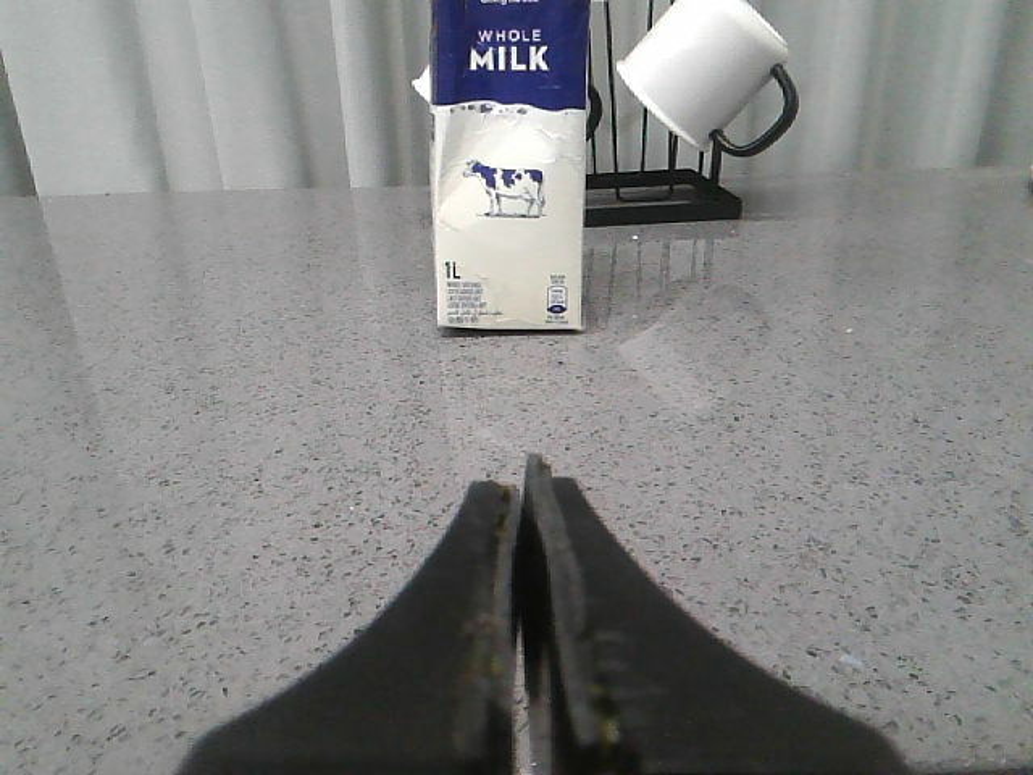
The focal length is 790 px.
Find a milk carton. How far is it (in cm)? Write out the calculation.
Location: (509, 163)
Edges: (429, 163), (584, 167)
Apparent size = sqrt((584 - 429)**2 + (167 - 163)**2) = 155 px
True size ~ 7.3 cm
Depth = focal length * true size / apparent size = 790 * 7.3 / 155 = 37.2 cm
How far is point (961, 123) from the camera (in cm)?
77.9
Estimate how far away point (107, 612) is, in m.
0.23
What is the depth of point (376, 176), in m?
0.76
